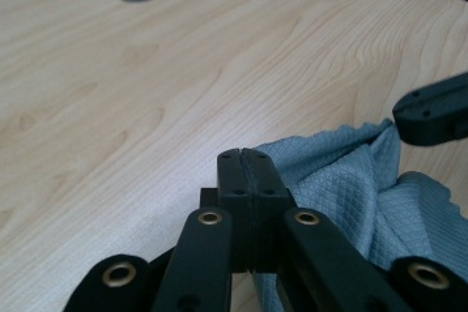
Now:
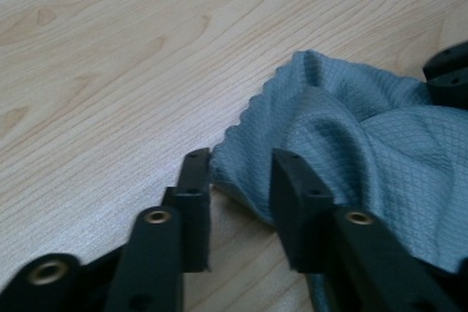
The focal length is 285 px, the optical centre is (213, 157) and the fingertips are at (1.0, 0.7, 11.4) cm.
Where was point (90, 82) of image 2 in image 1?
[66, 180]
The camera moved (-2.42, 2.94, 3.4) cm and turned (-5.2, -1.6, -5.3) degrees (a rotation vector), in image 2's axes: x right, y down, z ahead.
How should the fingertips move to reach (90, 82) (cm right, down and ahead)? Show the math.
Match in image 1: (66, 180)
Lens distortion: small
Corrected for the turn = (66, 180) rotated by (5.2, 1.6, 5.3) degrees = (76, 141)
Shift in y = 141 - 82 = 59 px
Pixels from centre = 141 - 157 = -16 px
Depth = (focal length * move down - pixels from centre * move ahead) / shift = (285 * 2.94 - (-16) * 3.4) / 59 = (837.9 - (-54.4)) / 59 = 892.3 / 59 = 15.1 cm
Right of the camera = (x - centre x) * depth / focal length = (90 - 213) * 15.1 / 285 = -6.5 cm
Down from the camera = (y - centre y) * depth / focal length = (82 - 157) * 15.1 / 285 = -4.0 cm
Offset = (right, down, depth) - fingertips = (-6.5, -4.0, 15.1) - (1.0, 0.7, 11.4) = (-7.5, -4.7, 3.7) cm
Would the fingertips close on that exact spot? no
